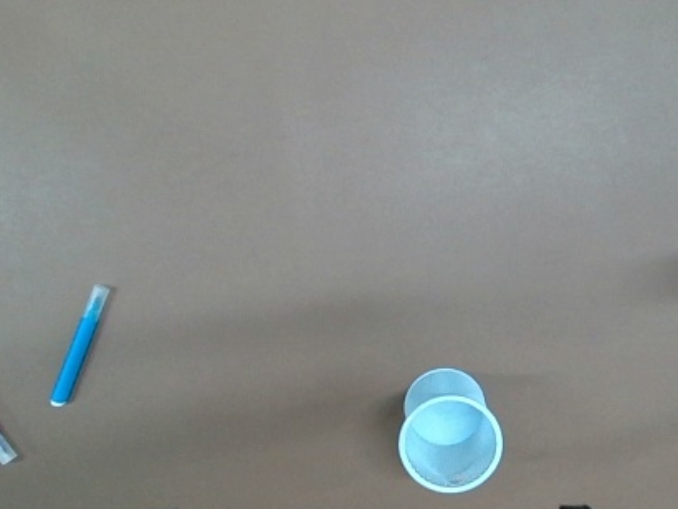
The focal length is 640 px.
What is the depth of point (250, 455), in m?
0.660
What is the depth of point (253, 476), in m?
0.663
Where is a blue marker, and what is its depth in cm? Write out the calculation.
Pixel: (91, 316)
Opposite edges: (57, 405), (102, 286)
Size in the image = √((102 − 57)² + (405 − 286)²) = 127 px
True size ≈ 13.2 cm
Depth = focal length × true size ÷ size in the image = 640 × 13.2 ÷ 127 = 66.5 cm
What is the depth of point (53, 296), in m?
0.642
